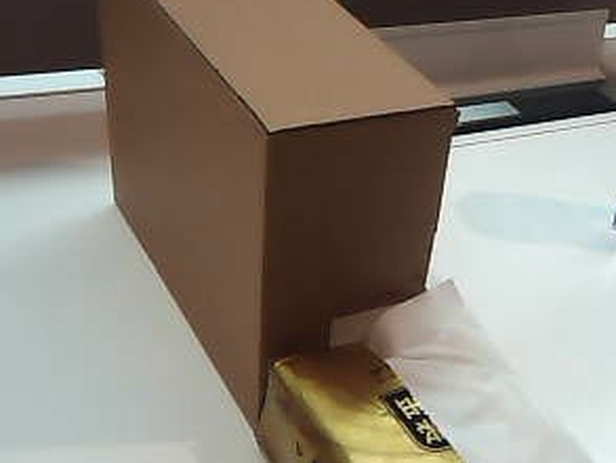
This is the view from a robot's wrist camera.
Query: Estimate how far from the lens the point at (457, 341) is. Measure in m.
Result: Roughly 0.457 metres.
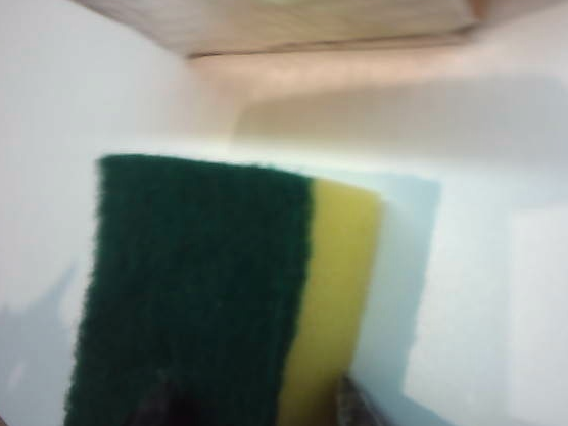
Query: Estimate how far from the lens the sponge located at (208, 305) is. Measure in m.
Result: Roughly 0.093 metres.
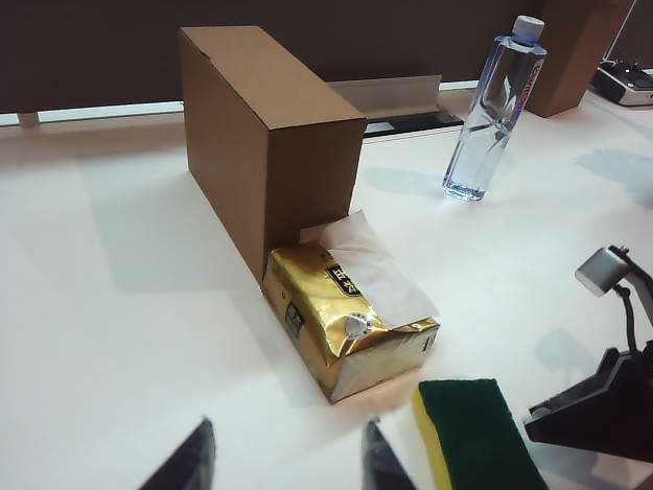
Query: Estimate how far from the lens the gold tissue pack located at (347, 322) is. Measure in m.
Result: Roughly 0.370 metres.
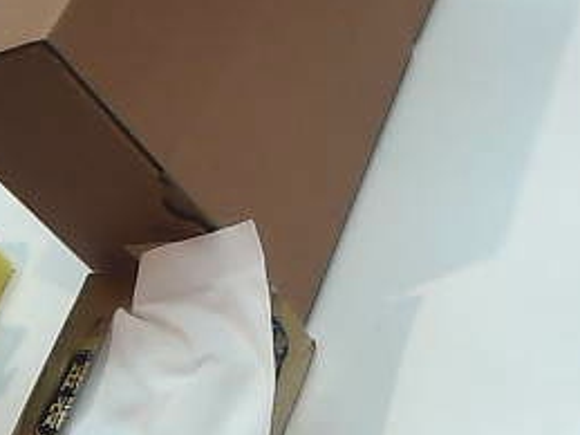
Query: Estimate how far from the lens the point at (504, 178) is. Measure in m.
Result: Roughly 0.441 metres.
